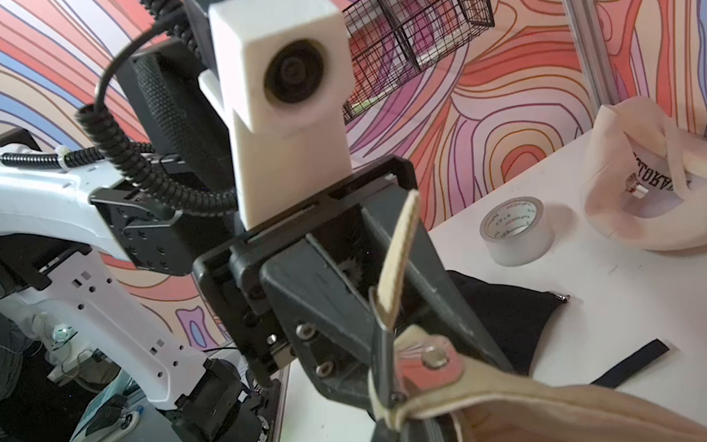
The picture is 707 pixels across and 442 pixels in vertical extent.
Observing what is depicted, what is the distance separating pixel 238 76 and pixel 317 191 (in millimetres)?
65

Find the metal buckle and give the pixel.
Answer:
(431, 359)

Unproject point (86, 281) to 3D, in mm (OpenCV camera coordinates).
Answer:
(-274, 58, 441)

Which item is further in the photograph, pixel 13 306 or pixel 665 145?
pixel 665 145

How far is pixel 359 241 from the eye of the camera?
0.168 meters

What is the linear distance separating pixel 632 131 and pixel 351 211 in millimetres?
488

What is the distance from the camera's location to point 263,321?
0.561ft

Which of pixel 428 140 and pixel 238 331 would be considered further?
pixel 428 140

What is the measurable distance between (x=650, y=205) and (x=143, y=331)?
633mm

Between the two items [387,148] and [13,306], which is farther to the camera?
[387,148]

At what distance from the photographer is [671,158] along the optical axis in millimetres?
455

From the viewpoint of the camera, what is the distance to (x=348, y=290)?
13.5cm

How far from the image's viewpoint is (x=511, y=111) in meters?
0.714

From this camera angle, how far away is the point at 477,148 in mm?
744

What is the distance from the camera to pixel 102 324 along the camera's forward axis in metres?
0.445

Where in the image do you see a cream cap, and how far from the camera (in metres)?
(668, 191), 0.450 metres

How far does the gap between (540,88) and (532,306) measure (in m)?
0.434

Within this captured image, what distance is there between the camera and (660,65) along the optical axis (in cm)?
53.8

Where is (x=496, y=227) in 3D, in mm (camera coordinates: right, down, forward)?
(223, 10, 572)
